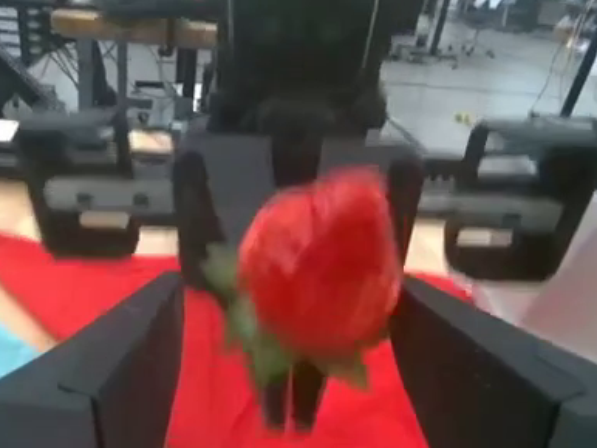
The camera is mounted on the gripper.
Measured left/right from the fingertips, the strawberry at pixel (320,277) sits 6 millimeters right.
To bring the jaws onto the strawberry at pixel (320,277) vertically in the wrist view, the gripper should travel 14 millimeters up.
